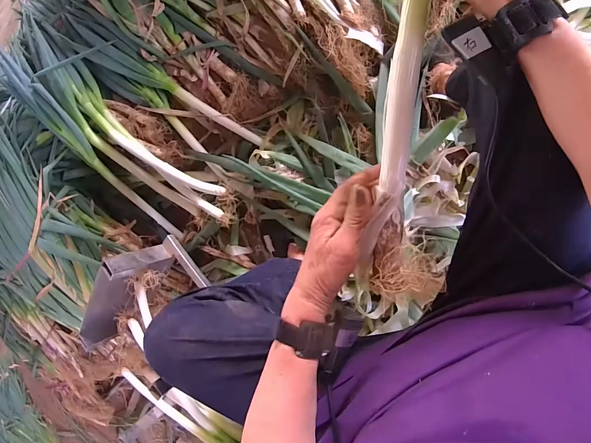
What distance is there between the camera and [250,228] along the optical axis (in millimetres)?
847

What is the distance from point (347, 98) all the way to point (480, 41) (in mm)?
473

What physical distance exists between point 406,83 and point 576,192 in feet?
0.622

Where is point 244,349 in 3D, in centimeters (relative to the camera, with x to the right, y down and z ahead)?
(-7.0, 16.0, 41.5)

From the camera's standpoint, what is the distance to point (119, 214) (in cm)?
93.8

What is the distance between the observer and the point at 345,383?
357 mm

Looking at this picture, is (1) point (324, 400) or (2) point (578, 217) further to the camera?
(1) point (324, 400)

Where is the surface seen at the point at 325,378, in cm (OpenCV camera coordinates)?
(2.9, 18.4, 37.3)

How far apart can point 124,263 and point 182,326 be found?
26.5 cm

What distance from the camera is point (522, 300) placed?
10.56 inches

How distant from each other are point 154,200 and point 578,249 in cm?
100.2

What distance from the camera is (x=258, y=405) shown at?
1.020 ft

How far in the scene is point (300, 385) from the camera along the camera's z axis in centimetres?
30.9

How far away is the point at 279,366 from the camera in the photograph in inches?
12.31

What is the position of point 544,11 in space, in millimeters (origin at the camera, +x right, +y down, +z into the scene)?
(175, -170, 174)

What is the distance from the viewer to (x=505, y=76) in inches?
9.32

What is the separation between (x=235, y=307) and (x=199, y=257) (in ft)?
1.694

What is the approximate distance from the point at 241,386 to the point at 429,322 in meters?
0.244

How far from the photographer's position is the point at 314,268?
1.049 feet
